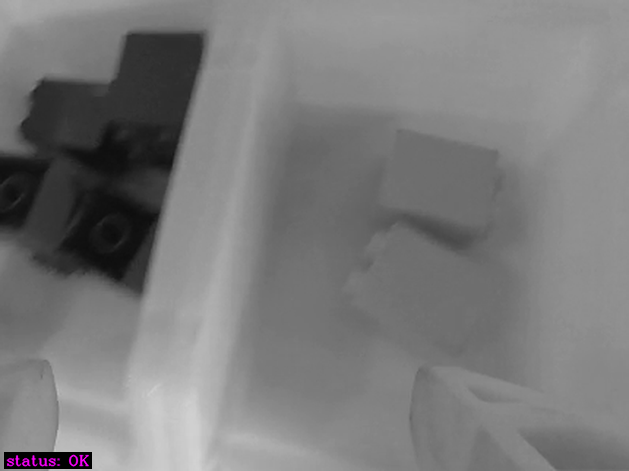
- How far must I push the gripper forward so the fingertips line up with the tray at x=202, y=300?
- 6.2 cm.
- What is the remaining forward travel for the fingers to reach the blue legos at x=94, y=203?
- 12.5 cm.
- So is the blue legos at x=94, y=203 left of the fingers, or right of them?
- Left.
